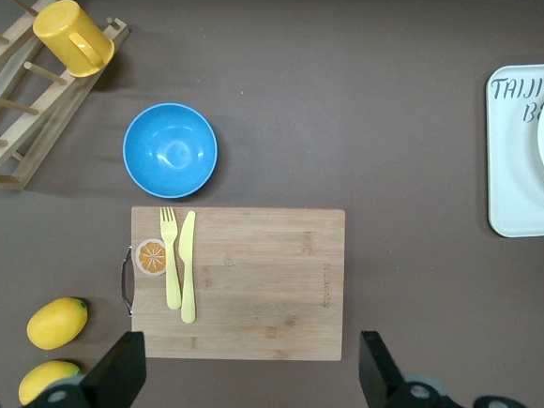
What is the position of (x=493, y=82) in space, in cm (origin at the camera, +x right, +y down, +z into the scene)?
(34.7, -19.1, 55.9)

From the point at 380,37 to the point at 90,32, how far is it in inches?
16.42

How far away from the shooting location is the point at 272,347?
56.6 centimetres

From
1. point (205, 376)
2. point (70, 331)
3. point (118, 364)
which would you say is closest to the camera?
point (118, 364)

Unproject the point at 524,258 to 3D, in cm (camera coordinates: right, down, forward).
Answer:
(40.3, 8.7, 57.1)

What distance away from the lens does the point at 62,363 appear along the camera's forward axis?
0.561 m

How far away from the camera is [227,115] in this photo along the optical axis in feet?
1.862

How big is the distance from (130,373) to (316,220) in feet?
1.444

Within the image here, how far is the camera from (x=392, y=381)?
0.372ft

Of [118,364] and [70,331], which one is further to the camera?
[70,331]

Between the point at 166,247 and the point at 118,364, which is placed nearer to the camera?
the point at 118,364

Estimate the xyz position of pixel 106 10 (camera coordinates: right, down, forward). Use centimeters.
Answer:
(-25.8, -30.1, 56.3)

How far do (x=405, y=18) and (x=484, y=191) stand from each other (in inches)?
11.78

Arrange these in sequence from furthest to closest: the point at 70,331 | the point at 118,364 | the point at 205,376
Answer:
the point at 205,376 → the point at 70,331 → the point at 118,364

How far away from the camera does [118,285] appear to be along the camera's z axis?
580mm

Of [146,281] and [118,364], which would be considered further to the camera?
[146,281]

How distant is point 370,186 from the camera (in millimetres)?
570

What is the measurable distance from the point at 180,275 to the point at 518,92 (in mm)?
599

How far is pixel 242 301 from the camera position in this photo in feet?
1.851

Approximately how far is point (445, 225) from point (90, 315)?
58.5 cm

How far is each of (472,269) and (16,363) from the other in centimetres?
74.7

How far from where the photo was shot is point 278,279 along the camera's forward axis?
1.844 ft

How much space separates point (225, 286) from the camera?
0.563 meters
